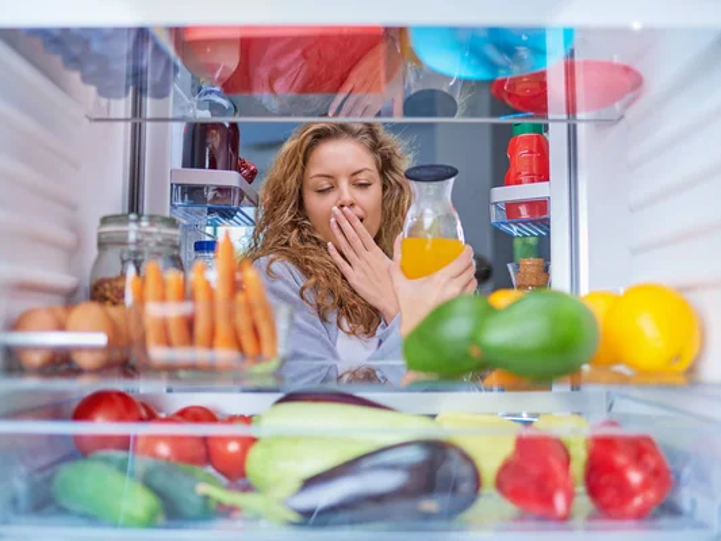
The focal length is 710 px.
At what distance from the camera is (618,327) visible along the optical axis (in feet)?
2.85

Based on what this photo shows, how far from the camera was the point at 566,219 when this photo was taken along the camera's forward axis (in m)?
1.43

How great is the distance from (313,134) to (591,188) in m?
0.99

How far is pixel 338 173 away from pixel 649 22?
4.34 ft

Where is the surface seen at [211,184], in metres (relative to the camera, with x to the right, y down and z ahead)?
(-0.38, -0.22, 1.79)

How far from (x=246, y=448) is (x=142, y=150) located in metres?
0.78

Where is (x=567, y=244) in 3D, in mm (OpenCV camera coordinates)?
(415, -53, 1424)

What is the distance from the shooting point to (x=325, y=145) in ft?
6.85

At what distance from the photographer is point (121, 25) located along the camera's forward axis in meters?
0.77

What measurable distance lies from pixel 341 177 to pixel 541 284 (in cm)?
64

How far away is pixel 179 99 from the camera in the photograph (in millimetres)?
1126

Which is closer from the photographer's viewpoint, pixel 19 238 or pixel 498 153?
pixel 19 238

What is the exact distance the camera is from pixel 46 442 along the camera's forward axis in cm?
87

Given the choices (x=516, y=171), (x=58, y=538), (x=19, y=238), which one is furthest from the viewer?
(x=516, y=171)

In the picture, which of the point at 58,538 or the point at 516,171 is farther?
the point at 516,171

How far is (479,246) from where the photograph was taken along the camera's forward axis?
3153 mm

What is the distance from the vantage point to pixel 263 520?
0.77 m

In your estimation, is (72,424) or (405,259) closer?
(72,424)

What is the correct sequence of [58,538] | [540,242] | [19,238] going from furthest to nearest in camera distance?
[540,242]
[19,238]
[58,538]

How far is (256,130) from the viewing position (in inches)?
109

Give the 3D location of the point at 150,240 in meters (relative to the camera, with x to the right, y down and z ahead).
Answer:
(-0.30, -0.04, 0.99)

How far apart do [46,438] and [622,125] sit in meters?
0.98

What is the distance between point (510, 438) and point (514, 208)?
1137mm
